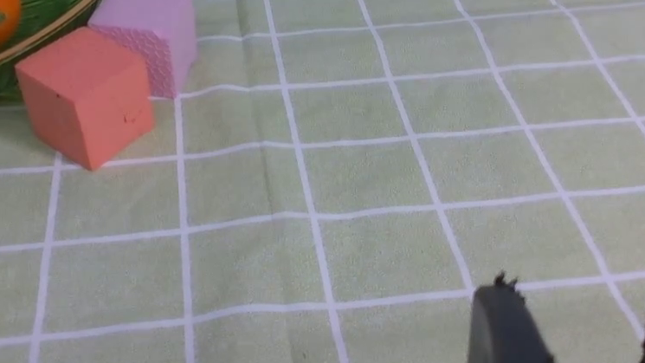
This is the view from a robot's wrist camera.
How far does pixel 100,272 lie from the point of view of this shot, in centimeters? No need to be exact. It's 27 centimeters away.
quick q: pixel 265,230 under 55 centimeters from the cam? Yes.
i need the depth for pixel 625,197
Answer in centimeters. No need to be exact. It's about 30 centimeters away.
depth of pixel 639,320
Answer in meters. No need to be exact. The camera is 0.26 meters from pixel 639,320.
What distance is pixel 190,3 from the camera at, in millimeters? 332 millimeters from the camera.
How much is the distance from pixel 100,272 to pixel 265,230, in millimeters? That's roughly 59 millimeters.
